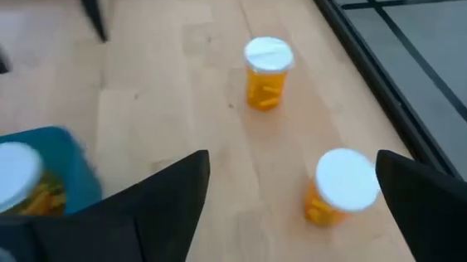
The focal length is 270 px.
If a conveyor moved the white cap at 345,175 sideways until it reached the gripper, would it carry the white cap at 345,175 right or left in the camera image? Left.
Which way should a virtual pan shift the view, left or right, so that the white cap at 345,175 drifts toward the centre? Right.
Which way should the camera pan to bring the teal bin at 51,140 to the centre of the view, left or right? Left.
